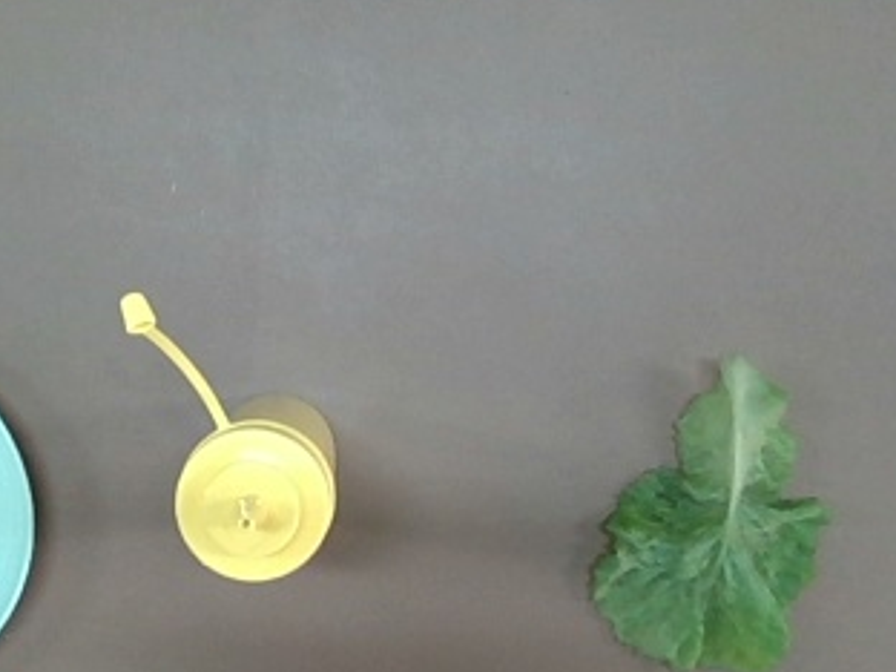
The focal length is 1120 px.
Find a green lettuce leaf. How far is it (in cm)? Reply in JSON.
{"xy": [705, 564], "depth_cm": 58.5}
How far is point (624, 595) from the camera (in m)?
0.598
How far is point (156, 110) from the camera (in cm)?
57.3
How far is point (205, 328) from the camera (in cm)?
58.9
